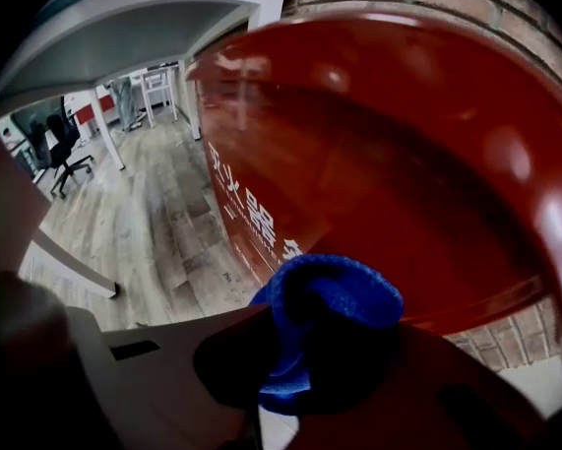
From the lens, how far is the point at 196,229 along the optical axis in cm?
60.3

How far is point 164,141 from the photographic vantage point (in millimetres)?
1212

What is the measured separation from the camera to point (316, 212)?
6.6 cm

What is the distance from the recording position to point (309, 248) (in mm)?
85

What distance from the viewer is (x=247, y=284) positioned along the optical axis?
48.5 cm

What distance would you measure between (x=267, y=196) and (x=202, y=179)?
35.07 inches

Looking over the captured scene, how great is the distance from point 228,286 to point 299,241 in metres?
0.470

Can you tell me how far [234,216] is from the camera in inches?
8.97

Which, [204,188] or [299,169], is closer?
[299,169]

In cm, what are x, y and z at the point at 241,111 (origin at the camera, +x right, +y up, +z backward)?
(-2.9, 8.0, -9.0)

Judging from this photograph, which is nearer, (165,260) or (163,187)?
(165,260)

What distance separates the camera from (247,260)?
0.335 m

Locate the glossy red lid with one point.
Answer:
[407,169]

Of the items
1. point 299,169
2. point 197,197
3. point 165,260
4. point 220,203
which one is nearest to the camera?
point 299,169

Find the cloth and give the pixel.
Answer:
(319, 304)

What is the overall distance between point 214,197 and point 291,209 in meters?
0.749

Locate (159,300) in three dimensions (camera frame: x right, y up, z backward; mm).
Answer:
(-425, -261, -412)

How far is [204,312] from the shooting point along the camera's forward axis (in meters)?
0.413

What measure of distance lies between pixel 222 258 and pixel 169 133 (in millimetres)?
1783
